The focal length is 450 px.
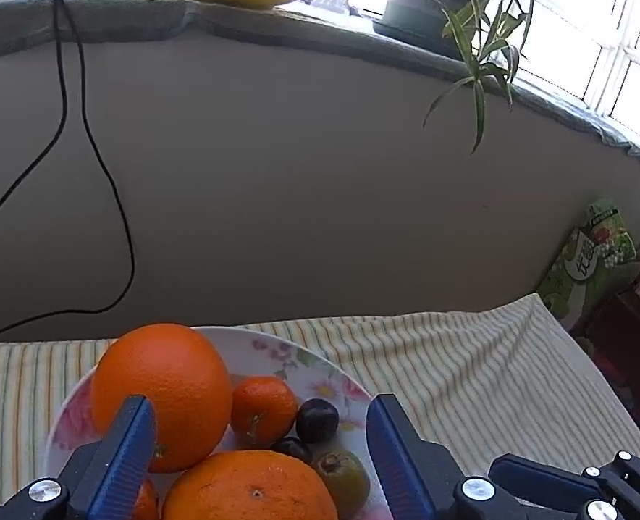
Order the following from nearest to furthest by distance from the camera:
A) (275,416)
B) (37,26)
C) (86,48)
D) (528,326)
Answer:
(275,416), (37,26), (86,48), (528,326)

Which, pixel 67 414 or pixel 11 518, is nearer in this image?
pixel 11 518

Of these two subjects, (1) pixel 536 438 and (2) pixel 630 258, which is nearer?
(1) pixel 536 438

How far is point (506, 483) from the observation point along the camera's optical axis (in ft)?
0.552

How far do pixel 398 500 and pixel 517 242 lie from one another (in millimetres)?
696

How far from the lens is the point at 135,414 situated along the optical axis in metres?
0.096

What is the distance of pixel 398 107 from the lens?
46.1 cm

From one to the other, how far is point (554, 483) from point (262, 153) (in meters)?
0.378

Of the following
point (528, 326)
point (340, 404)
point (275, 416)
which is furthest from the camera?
point (528, 326)

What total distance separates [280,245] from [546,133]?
16.47 inches

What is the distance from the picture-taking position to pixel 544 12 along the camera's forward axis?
128.0cm

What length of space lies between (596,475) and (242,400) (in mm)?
177

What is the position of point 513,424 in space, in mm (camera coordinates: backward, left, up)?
(-297, -150, -120)

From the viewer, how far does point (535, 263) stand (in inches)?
30.26

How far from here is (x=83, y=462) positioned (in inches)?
3.07

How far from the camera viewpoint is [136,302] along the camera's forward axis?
18.87 inches

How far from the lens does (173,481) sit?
0.163m

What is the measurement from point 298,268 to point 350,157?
0.152m

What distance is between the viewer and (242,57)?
364 millimetres

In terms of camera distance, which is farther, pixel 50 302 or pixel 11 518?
pixel 50 302

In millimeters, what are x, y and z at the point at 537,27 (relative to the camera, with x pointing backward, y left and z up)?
(-1310, -807, 834)

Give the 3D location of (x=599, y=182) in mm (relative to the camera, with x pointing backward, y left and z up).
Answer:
(-697, -521, 149)

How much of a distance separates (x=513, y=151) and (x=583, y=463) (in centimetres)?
42.6
